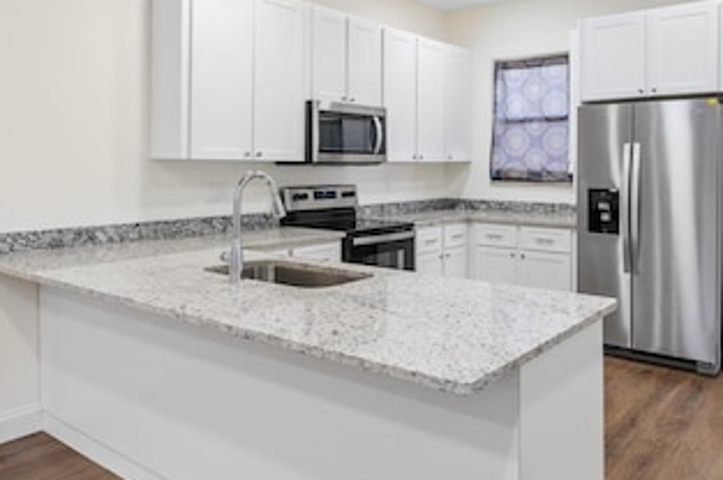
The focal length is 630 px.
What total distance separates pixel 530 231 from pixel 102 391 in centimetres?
324

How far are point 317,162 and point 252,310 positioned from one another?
2.42 meters

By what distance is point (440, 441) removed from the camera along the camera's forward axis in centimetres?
164

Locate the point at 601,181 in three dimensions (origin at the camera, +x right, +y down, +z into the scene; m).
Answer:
(1.67, -0.41, 4.26)

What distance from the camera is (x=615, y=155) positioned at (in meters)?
4.18

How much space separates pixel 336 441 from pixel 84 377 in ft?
5.24

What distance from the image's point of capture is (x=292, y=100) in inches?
158

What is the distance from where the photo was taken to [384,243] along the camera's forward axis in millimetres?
4305

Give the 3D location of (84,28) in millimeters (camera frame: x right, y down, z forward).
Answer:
(-1421, -1100, 3307)

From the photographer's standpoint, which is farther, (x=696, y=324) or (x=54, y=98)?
(x=696, y=324)

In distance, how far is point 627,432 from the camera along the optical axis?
310cm

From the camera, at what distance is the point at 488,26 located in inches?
219

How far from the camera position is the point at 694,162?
3880 millimetres

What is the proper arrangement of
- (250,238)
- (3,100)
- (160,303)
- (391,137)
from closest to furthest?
(160,303) < (3,100) < (250,238) < (391,137)

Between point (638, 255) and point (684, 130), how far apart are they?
2.83 ft

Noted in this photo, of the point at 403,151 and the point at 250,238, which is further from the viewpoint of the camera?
the point at 403,151

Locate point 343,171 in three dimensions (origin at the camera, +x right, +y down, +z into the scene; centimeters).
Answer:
(-13, -54, 492)

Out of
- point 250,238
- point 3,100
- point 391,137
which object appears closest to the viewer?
point 3,100

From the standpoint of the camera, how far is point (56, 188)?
10.7 ft

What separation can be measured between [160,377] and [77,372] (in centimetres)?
74

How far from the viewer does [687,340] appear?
3973 millimetres

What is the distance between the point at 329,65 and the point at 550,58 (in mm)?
2071
